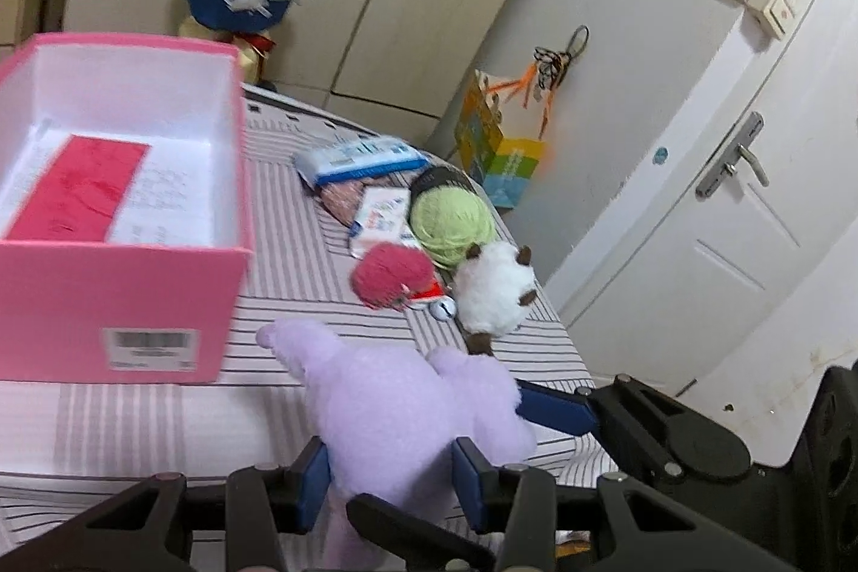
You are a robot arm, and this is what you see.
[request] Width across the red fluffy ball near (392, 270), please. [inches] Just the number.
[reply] 2.7
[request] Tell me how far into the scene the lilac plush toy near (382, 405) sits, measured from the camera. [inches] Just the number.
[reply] 6.0
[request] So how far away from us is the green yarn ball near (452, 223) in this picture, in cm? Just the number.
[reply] 40.0
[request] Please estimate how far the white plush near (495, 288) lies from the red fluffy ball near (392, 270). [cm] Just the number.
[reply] 8.7
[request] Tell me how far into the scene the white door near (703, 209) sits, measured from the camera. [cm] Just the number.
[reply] 73.7
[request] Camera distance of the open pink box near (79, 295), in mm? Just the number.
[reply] 168
